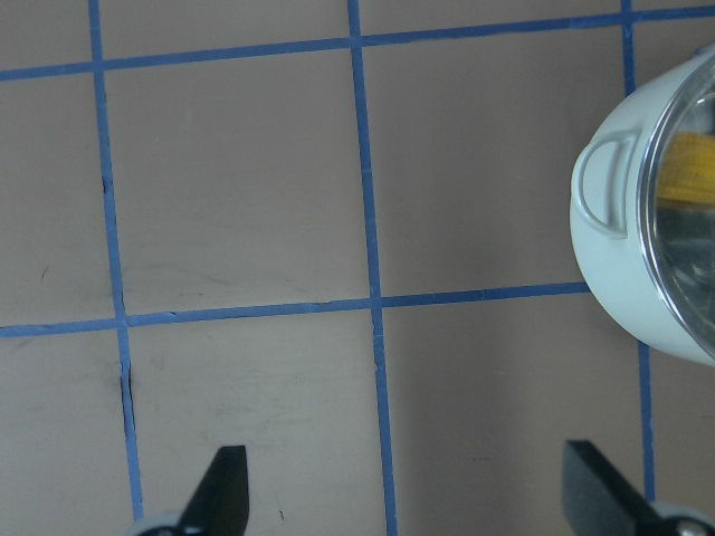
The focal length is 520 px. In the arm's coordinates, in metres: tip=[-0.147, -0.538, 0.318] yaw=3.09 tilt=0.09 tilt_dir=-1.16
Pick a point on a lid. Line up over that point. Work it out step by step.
Lid: at (678, 164)
Spot straight below the gripper: (388, 323)
Error right in the picture ~ 0.208 m
Error up in the picture ~ 0.125 m
Picture right, in the arm's axes = (cos(yaw), sin(yaw)) = (cos(3.09), sin(3.09)) = (-0.999, 0.052)
Picture up, in the arm's axes = (-sin(yaw), cos(yaw)) = (-0.052, -0.999)
Move = error right * picture right + error up * picture up = 0.208 * (-0.999, 0.052) + 0.125 * (-0.052, -0.999) = (-0.214, -0.114) m
Target = tip + move = (-0.147, -0.538) + (-0.214, -0.114) = (-0.361, -0.652) m
Length of the move = sqrt((-0.214)**2 + (-0.114)**2) = 0.242 m
Lined up to begin with (within 0.02 m)? 0.242 >= 0.02, so no
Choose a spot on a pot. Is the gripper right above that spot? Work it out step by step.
Pot: at (644, 173)
Spot straight below the gripper: (388, 323)
Error right in the picture ~ 0.164 m
Error up in the picture ~ 0.114 m
Picture right, in the arm's axes = (cos(yaw), sin(yaw)) = (cos(3.09), sin(3.09)) = (-0.999, 0.052)
Picture up, in the arm's axes = (-sin(yaw), cos(yaw)) = (-0.052, -0.999)
Move = error right * picture right + error up * picture up = 0.164 * (-0.999, 0.052) + 0.114 * (-0.052, -0.999) = (-0.170, -0.105) m
Target = tip + move = (-0.147, -0.538) + (-0.170, -0.105) = (-0.317, -0.643) m
Length of the move = sqrt((-0.170)**2 + (-0.105)**2) = 0.200 m
Lined up (within 0.02 m)? 0.200 >= 0.02, so no
